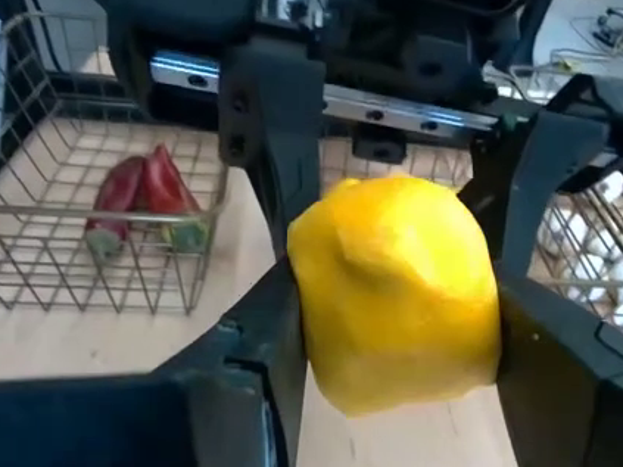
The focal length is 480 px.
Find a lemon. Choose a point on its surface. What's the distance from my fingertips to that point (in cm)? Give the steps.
Where the fingertips would meet: pixel (392, 287), depth ≈ 10.9 cm
Lemon: pixel (386, 243), depth ≈ 8.5 cm
Ahead = object depth - fingertip depth = 8.5 - 10.9 = -2.4 cm
Right of the fingertips ≈ -0.3 cm
Down from the fingertips ≈ -1.2 cm
Distance = √(ahead² + right² + down²) = √((-2.4)² + (-0.3)² + (-1.2)²) = 2.7 cm
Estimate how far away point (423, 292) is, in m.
0.084
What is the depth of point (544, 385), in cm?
7.4
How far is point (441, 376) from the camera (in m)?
0.089
